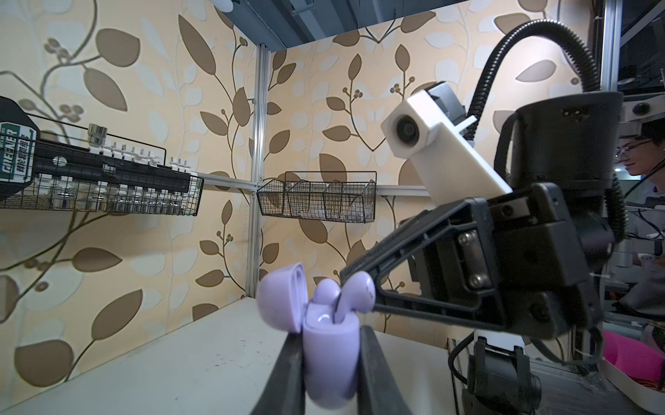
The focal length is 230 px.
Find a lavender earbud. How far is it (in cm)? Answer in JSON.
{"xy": [358, 293], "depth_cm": 8.4}
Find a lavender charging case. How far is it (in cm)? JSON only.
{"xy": [331, 340], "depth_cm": 7.3}
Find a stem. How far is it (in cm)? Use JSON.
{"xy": [93, 339], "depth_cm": 51.2}
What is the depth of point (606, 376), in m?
0.522
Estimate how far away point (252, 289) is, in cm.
93.7
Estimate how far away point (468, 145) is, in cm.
14.5
